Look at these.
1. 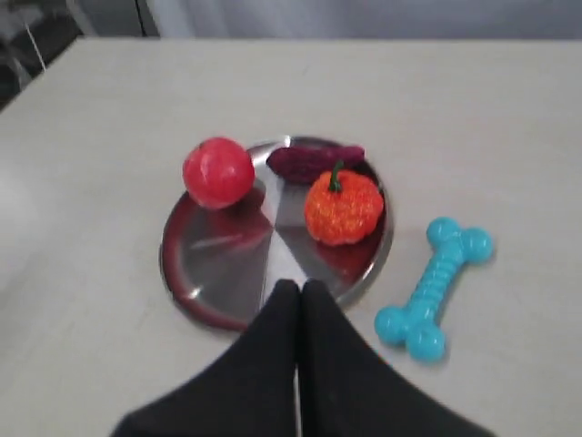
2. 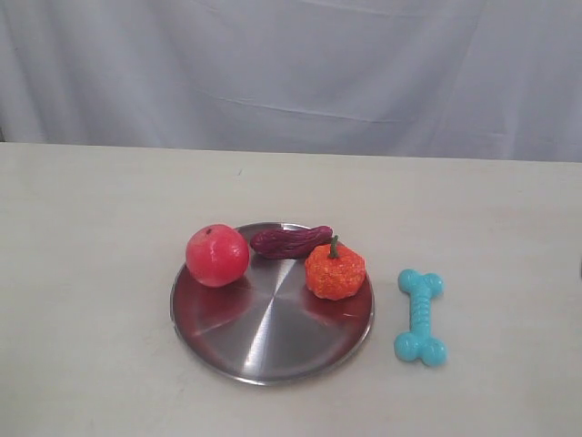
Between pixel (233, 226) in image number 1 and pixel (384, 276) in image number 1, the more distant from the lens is pixel (233, 226) in image number 1.
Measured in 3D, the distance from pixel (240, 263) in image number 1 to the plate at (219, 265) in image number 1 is 2.4 cm.
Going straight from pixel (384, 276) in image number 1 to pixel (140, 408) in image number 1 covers 26.0 cm.
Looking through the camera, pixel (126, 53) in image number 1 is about 88.3 cm away.
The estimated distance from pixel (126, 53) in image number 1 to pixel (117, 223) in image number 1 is 44.3 cm.
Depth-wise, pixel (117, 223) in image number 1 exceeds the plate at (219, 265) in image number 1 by 9.0 cm.
